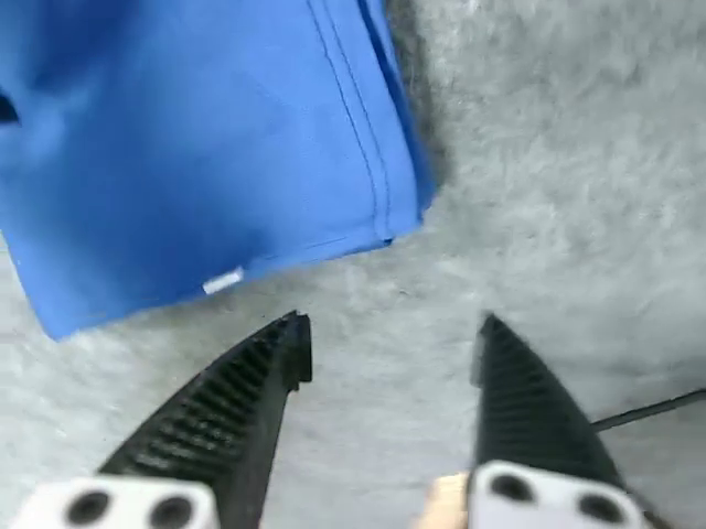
The camera sees the blue shirt at (188,144) at a depth of 21.1 centimeters.
The depth at pixel (161,333) is 25.4 centimeters.
The range from the camera to pixel (438,273) is 21.3 centimeters.
Measured from the camera, pixel (276,298) is 23.4 centimeters away.
